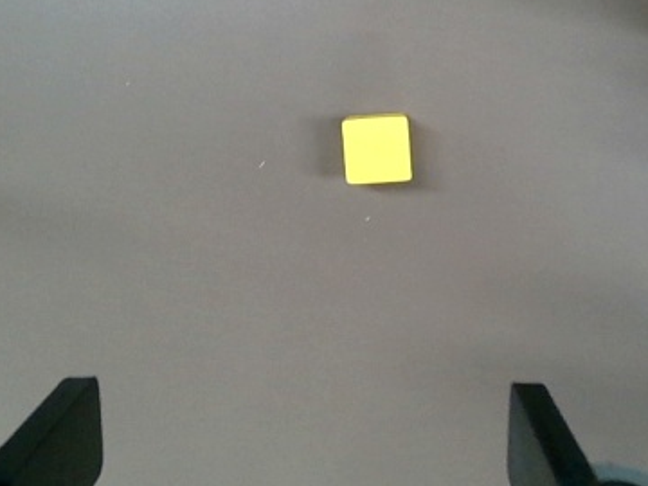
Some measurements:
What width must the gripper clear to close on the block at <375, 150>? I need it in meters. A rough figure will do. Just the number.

0.05

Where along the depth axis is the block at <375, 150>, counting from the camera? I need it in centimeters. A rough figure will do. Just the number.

53

